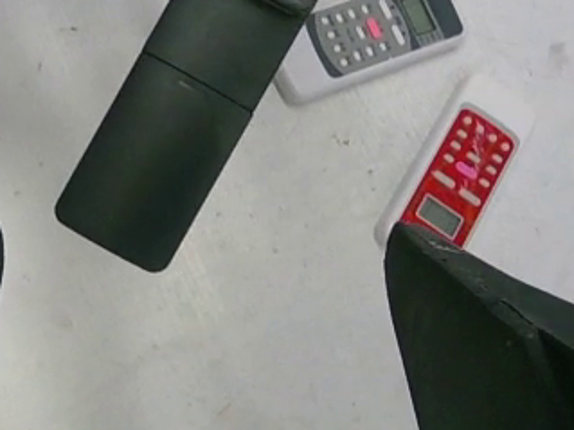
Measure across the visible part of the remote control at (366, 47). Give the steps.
Physical size ≈ 5.2 cm
Edge pixels: (350, 0), (377, 77)
Apparent size = √((377 - 350)² + (77 - 0)²) = 82 px
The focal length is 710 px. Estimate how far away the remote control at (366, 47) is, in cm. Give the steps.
Distance from the camera = focal length × physical size / apparent size = 710 × 5.2 / 82 = 45.0 cm
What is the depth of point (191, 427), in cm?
38.9
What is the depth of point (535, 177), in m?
0.460
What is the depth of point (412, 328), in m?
0.130
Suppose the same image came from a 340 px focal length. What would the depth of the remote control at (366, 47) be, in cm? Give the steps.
Distance from the camera = focal length × physical size / apparent size = 340 × 5.2 / 82 = 21.6 cm
